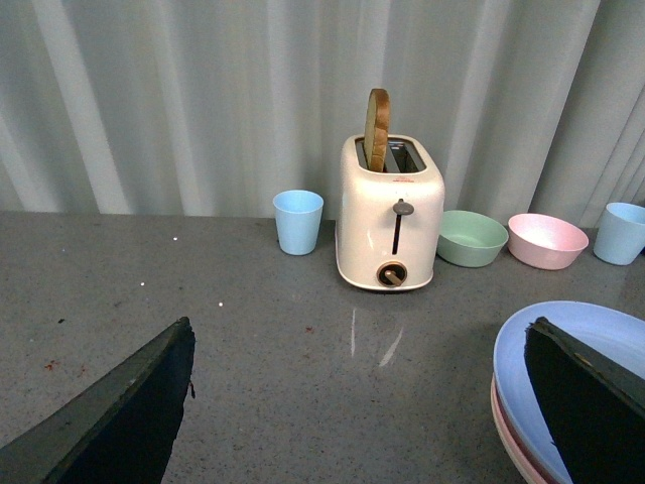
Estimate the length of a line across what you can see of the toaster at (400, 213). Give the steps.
Real span ~ 12.6 cm
Opposite edges: (340, 209), (440, 216)
Apparent span = sqrt((440 - 340)**2 + (216 - 209)**2) = 100 px
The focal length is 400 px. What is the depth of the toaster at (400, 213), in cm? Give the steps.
Depth = focal length * real span / apparent span = 400 * 12.6 / 100 = 50.4 cm
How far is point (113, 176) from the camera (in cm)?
69.5
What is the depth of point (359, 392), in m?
0.42
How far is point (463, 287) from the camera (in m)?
0.58
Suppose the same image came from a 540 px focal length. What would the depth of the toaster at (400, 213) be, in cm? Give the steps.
Depth = focal length * real span / apparent span = 540 * 12.6 / 100 = 68.0 cm
